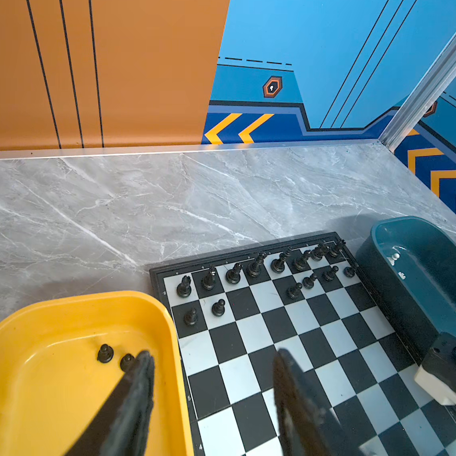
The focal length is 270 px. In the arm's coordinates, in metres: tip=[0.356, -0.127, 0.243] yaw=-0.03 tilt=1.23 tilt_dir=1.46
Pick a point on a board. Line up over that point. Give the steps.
Board: pixel (331, 326)
Going straight down, the gripper lands at: (157, 441)
Offset right in the picture ≈ 0.208 m
Offset up in the picture ≈ 0.108 m
Picture right, in the arm's axes = (cos(yaw), sin(yaw)) = (cos(-0.03), sin(-0.03)) = (1.000, -0.030)
Picture up, in the arm's axes = (-sin(yaw), cos(yaw)) = (0.030, 1.000)
Move = offset right × picture right + offset up × picture up = 0.208 × (1.000, -0.030) + 0.108 × (0.030, 1.000) = (0.211, 0.102) m
Target = tip + move = (0.356, -0.127) + (0.211, 0.102) = (0.567, -0.025) m
Distance to move = √(0.211² + 0.102²) = 0.234 m
Lined up before the move (within 0.02 m)? 0.234 ≥ 0.02, so no
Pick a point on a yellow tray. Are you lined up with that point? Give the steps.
Yellow tray: pixel (37, 384)
Going straight down, the gripper lands at: (157, 441)
Offset right in the picture ≈ -0.119 m
Offset up in the picture ≈ 0.040 m
Picture right, in the arm's axes = (cos(yaw), sin(yaw)) = (cos(-0.03), sin(-0.03)) = (1.000, -0.030)
Picture up, in the arm's axes = (-sin(yaw), cos(yaw)) = (0.030, 1.000)
Move = offset right × picture right + offset up × picture up = -0.119 × (1.000, -0.030) + 0.040 × (0.030, 1.000) = (-0.118, 0.044) m
Target = tip + move = (0.356, -0.127) + (-0.118, 0.044) = (0.238, -0.083) m
Distance to move = √((-0.118)² + 0.044²) = 0.126 m
Lined up (within 0.02 m)? 0.126 ≥ 0.02, so no
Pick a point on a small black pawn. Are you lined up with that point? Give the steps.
Small black pawn: pixel (219, 308)
Going straight down, the gripper lands at: (157, 441)
Offset right in the picture ≈ 0.055 m
Offset up in the picture ≈ 0.113 m
Picture right, in the arm's axes = (cos(yaw), sin(yaw)) = (cos(-0.03), sin(-0.03)) = (1.000, -0.030)
Picture up, in the arm's axes = (-sin(yaw), cos(yaw)) = (0.030, 1.000)
Move = offset right × picture right + offset up × picture up = 0.055 × (1.000, -0.030) + 0.113 × (0.030, 1.000) = (0.058, 0.111) m
Target = tip + move = (0.356, -0.127) + (0.058, 0.111) = (0.414, -0.016) m
Distance to move = √(0.058² + 0.111²) = 0.125 m
Lined up (within 0.02 m)? 0.125 ≥ 0.02, so no
